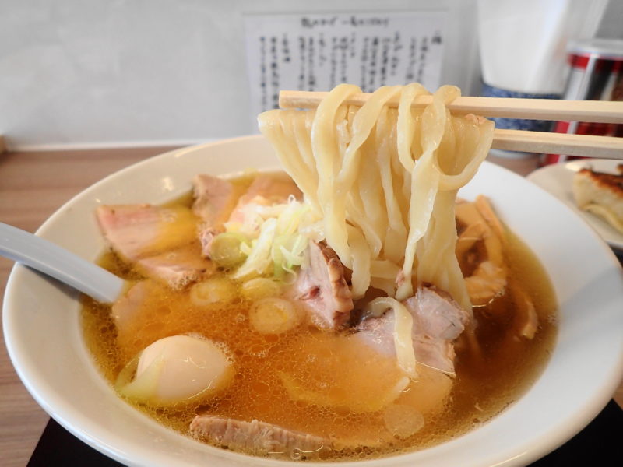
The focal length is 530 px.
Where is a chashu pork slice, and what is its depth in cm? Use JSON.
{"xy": [255, 437], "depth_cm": 18.5}
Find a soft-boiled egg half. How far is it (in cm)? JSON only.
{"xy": [177, 371], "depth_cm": 20.5}
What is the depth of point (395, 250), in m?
0.23
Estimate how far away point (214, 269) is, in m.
0.27
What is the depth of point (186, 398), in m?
0.20
